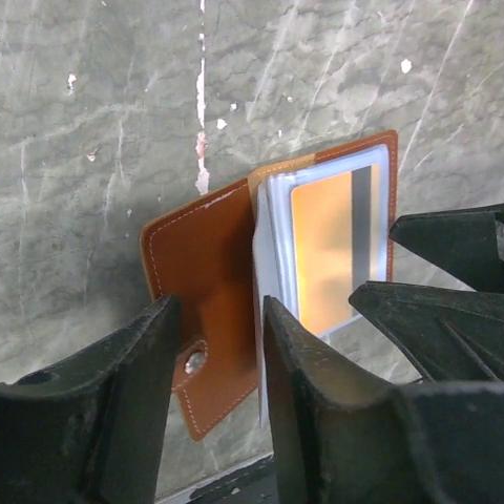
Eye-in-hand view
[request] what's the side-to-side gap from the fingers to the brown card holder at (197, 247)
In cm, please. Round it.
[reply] left 2
